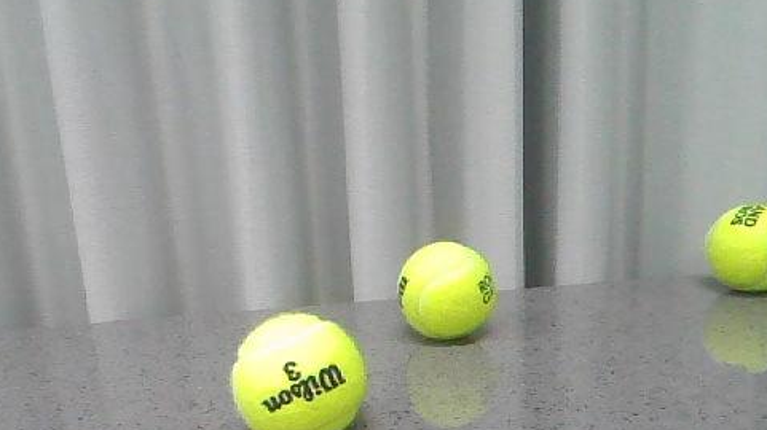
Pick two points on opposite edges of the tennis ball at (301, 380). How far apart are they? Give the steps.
Real span ≈ 6.7 cm
Endpoints: (232, 380), (365, 380)
Span in pixels = 365 - 232 = 133 px
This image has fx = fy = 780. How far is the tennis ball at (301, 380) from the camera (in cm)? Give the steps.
Depth = focal length · real span / span in pixels = 780 · 6.7 / 133 = 39.3 cm
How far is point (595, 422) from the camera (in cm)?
40.0
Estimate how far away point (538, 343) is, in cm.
52.8
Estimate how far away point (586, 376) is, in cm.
46.3
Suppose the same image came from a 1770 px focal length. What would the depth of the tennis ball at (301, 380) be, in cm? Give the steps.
Depth = focal length · real span / span in pixels = 1770 · 6.7 / 133 = 89.2 cm
